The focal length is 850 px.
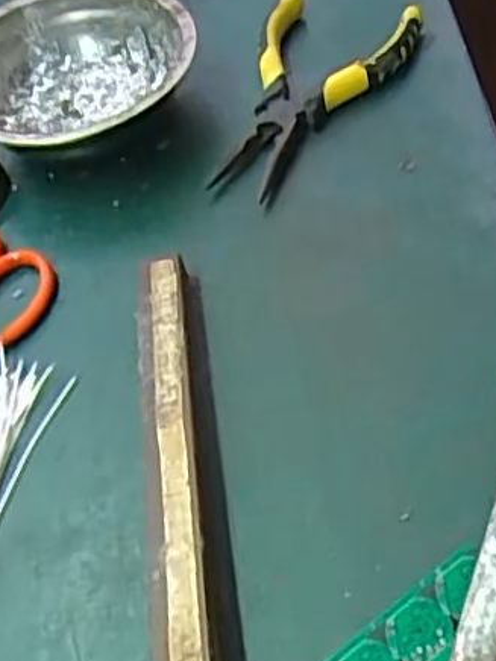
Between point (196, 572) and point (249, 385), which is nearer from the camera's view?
point (196, 572)

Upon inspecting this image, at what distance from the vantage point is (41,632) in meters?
0.309

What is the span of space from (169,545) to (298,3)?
0.302m

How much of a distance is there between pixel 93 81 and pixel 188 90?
0.048m

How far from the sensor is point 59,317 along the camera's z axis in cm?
39.5

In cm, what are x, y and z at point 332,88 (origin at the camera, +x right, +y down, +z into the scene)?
(4.3, -12.1, 42.4)

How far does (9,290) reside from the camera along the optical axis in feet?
1.339

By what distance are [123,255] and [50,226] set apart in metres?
0.044

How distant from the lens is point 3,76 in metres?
0.469

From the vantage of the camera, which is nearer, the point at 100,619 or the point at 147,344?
the point at 100,619

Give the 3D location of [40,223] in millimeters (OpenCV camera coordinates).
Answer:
(-100, -52, 431)

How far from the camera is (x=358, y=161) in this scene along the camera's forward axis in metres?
0.418

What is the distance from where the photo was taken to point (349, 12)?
0.491m

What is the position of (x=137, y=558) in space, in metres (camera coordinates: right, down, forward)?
(-0.040, 0.084, 0.319)

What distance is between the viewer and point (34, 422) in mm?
363

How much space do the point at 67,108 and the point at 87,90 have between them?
14mm

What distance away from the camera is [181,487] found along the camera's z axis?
31.2 cm

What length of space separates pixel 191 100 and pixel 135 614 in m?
0.266

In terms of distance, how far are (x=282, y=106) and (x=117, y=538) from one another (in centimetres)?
22.4

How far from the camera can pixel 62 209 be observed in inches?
17.03
